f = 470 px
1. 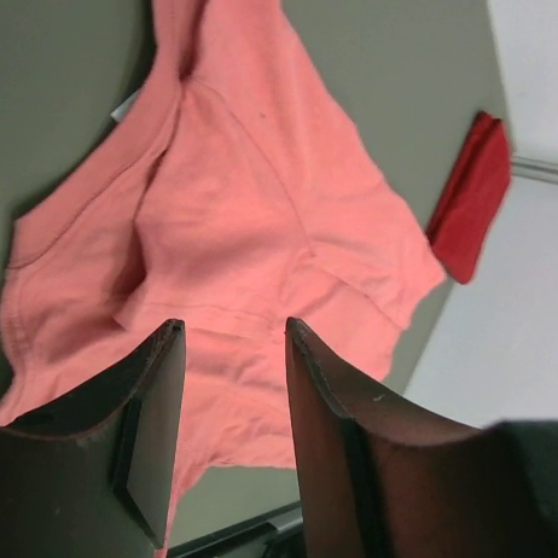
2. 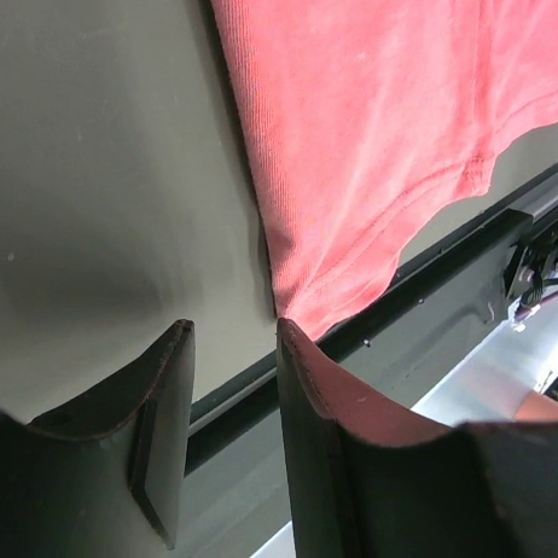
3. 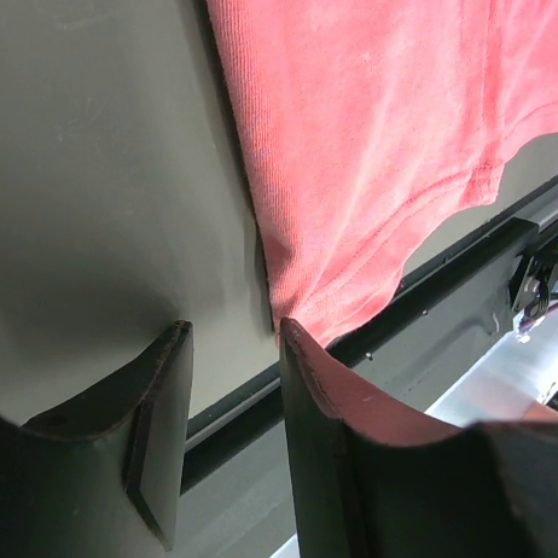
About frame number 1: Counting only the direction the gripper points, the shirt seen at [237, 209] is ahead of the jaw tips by 173 mm.
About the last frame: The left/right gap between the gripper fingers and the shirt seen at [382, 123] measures 49 mm right.
